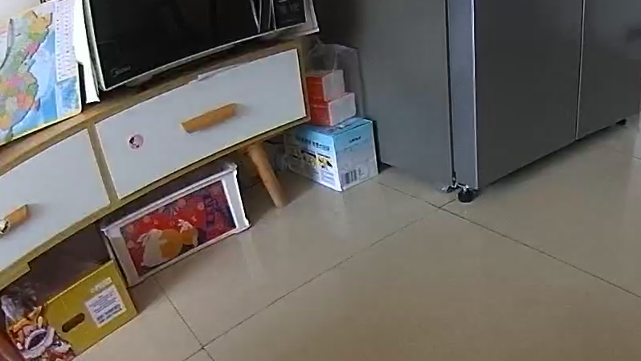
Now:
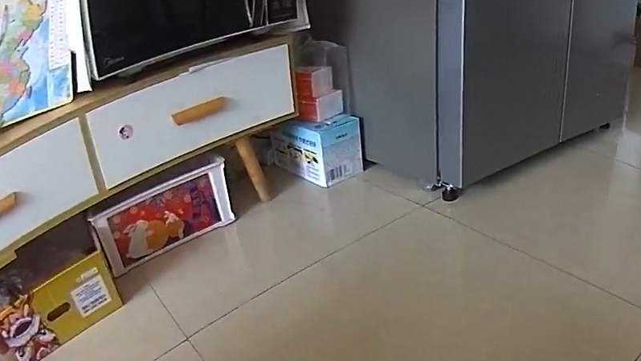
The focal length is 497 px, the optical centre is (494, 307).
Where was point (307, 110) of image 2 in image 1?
[319, 114]
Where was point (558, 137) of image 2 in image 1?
[574, 135]
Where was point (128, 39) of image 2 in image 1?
[139, 48]
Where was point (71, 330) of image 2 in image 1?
[87, 340]
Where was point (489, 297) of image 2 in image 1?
[507, 299]
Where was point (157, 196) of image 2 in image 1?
[170, 205]
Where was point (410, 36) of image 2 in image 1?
[420, 37]
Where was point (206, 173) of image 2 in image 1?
[218, 180]
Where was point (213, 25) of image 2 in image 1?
[223, 31]
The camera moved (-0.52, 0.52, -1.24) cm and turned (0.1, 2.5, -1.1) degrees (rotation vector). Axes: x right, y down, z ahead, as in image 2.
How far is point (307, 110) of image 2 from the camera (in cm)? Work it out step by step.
Same point in image 1: (319, 114)
Lens distortion: too large to triangulate
Depth by eye ≈ 108.8 cm
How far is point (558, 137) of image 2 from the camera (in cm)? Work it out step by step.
Same point in image 1: (574, 135)
Lens distortion: too large to triangulate
Depth by eye ≈ 131.5 cm
